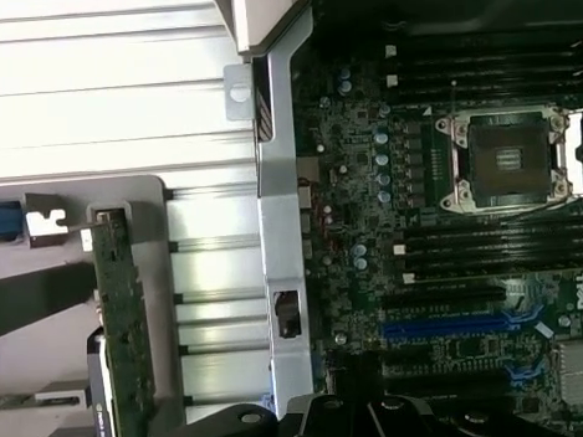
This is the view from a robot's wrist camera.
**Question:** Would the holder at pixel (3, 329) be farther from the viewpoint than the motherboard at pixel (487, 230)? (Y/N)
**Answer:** N

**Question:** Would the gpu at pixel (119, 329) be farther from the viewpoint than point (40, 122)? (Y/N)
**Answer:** N

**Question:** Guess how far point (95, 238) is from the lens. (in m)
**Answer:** 0.291 meters

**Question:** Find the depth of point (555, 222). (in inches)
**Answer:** 13.3 inches

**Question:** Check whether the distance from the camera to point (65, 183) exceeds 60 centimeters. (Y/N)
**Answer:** N

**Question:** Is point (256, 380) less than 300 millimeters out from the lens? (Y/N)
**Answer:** N

